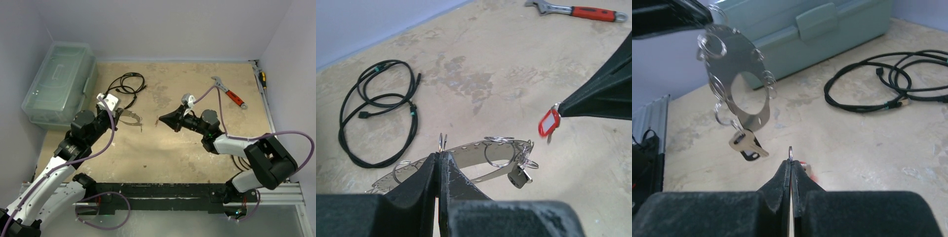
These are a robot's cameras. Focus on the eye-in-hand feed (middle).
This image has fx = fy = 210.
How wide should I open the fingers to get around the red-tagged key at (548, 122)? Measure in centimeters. 2.0 cm
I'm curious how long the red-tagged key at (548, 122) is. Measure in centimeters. 3.5 cm
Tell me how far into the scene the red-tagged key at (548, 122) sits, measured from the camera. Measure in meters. 0.248 m
